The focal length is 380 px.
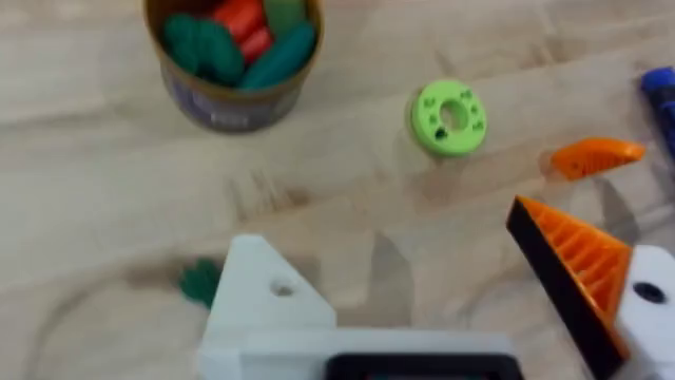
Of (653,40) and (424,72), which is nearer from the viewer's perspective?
(424,72)

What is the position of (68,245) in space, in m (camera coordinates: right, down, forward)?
(-0.225, 0.043, 0.325)

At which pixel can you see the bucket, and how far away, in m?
[233, 53], 0.312 m

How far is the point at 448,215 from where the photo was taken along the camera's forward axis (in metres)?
0.43

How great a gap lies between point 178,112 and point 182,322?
19.6 centimetres

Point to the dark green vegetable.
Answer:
(198, 282)

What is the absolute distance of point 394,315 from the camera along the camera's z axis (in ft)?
1.27

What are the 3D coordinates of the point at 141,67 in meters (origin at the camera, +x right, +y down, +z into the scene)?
(-0.187, -0.123, 0.374)

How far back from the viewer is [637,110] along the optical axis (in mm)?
550

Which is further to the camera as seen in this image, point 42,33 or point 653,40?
point 653,40

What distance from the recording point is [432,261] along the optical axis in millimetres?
411

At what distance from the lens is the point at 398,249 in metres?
0.40

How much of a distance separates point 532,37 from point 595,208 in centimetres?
24.3

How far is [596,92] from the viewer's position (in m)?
0.54

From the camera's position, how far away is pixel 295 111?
0.41 meters

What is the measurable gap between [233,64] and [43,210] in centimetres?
20.4

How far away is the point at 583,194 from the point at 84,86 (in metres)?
0.57

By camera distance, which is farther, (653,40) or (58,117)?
(653,40)

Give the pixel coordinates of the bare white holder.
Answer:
(264,306)

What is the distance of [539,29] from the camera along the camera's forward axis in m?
0.53
